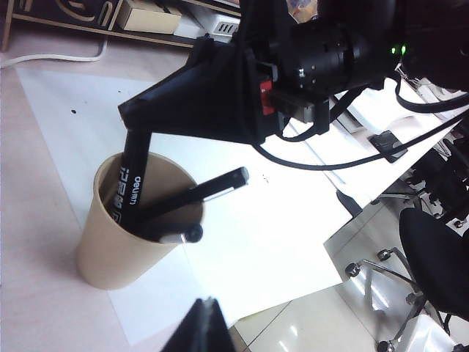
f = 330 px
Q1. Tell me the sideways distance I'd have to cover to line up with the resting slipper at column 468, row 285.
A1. Not in this picture.

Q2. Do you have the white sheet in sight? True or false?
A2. True.

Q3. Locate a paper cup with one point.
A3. column 102, row 248

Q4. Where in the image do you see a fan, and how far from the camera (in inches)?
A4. No fan in view.

